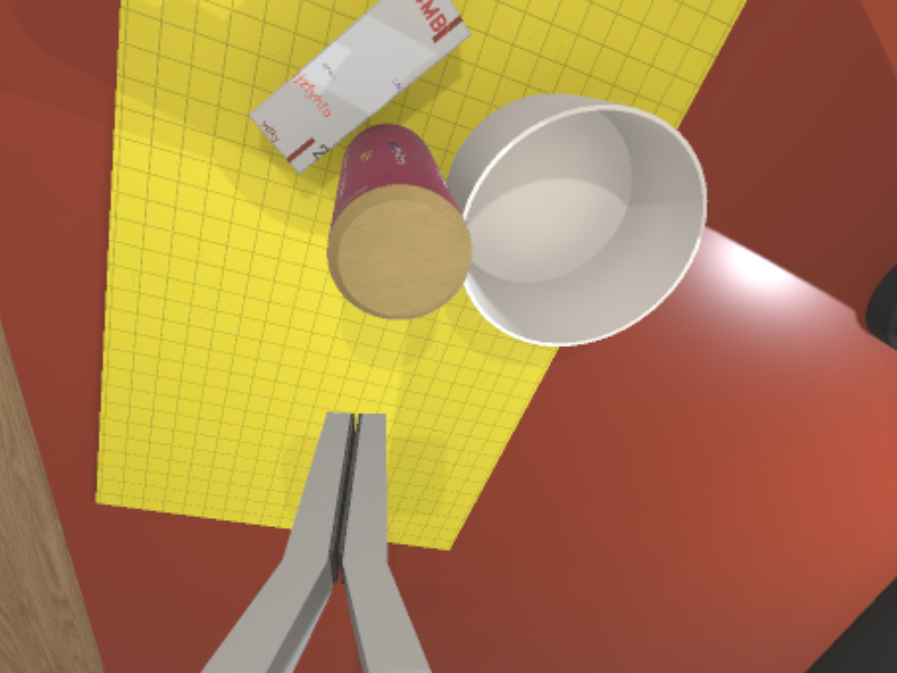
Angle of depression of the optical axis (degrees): 57°
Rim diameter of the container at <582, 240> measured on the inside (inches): 4.7 inches
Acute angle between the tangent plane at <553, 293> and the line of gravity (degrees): 4°
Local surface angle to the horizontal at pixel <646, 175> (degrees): 86°
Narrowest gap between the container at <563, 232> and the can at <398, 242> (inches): 0.2 inches
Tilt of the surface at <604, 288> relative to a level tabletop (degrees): 87°
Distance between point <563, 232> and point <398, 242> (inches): 7.0 inches
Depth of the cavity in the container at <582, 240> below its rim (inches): 2.8 inches
